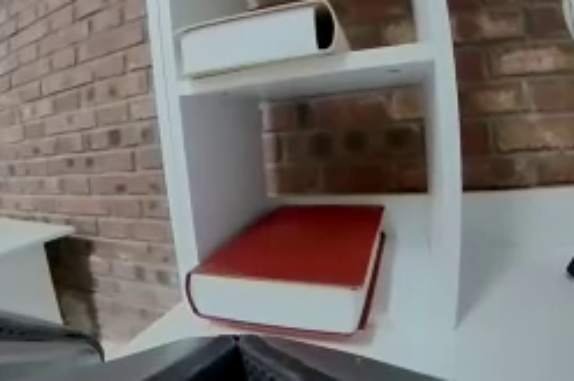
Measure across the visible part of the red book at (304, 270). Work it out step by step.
True span: about 17.3 cm
Edges: (194, 270), (375, 270)
Apparent span = 375 - 194 = 181 px
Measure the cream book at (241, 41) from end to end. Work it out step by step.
True span: about 15.7 cm
Edges: (180, 52), (340, 24)
Apparent span = sqrt((340 - 180)^2 + (52 - 24)^2) = 162 px
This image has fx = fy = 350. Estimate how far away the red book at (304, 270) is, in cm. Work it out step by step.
Distance from the camera = focal length * true span / apparent span = 350 * 17.3 / 181 = 33.5 cm
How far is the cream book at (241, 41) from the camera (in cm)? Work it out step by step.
Distance from the camera = focal length * true span / apparent span = 350 * 15.7 / 162 = 33.9 cm
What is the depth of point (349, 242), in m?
0.37
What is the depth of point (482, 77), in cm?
49.0
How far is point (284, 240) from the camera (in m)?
0.41
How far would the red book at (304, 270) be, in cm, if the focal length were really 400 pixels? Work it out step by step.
Distance from the camera = focal length * true span / apparent span = 400 * 17.3 / 181 = 38.2 cm
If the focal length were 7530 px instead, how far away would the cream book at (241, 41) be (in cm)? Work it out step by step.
Distance from the camera = focal length * true span / apparent span = 7530 * 15.7 / 162 = 729.8 cm
